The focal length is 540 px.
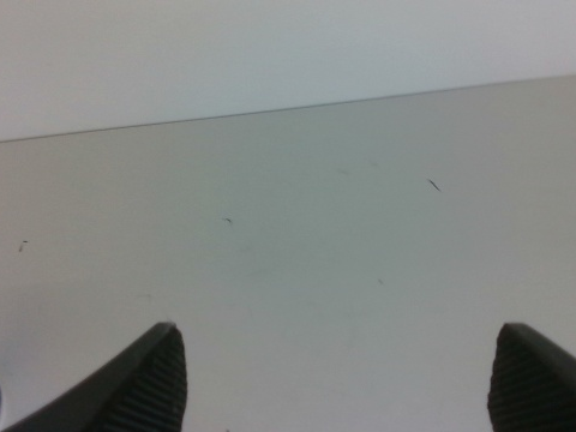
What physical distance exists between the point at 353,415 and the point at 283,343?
0.087 m

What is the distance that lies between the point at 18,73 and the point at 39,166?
121 mm

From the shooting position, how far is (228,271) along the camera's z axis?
535 millimetres

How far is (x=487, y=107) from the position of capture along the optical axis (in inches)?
22.23

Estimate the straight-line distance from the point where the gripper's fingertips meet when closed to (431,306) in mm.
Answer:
382

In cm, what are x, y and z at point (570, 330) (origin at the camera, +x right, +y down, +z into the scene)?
(23.4, 9.5, 44.5)

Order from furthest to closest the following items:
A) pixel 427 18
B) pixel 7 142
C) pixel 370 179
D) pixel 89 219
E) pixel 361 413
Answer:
pixel 7 142 > pixel 89 219 > pixel 370 179 > pixel 427 18 > pixel 361 413

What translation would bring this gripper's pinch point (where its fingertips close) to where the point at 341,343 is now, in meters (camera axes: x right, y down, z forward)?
(0.037, 0.081, 0.361)

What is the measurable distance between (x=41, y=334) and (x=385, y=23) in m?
0.448

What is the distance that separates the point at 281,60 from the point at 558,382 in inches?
19.53

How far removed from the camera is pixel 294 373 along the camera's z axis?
0.476 m

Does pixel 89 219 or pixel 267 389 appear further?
pixel 89 219

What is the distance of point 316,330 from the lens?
1.607 feet

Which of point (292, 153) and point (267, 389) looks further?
point (292, 153)

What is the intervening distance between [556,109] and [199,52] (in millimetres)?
363

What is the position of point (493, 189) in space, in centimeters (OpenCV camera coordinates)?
(19.9, -2.6, 52.0)

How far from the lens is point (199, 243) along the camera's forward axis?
55.7 centimetres

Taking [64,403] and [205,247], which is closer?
[64,403]

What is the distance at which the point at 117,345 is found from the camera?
52.2 centimetres

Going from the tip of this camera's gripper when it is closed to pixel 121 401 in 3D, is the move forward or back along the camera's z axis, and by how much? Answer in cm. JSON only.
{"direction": "back", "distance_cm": 3.3}

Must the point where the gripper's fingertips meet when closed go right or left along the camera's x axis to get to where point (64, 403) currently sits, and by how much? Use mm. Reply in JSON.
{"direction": "left", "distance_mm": 44}

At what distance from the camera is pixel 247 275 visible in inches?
20.84

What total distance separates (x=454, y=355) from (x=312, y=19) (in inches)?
12.77

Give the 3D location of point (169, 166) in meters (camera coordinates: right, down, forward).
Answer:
(-0.132, -0.056, 0.610)

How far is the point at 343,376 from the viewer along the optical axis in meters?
0.466

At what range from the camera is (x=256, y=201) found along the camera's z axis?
56.7 centimetres

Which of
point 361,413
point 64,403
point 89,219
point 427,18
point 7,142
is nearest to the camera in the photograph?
point 64,403
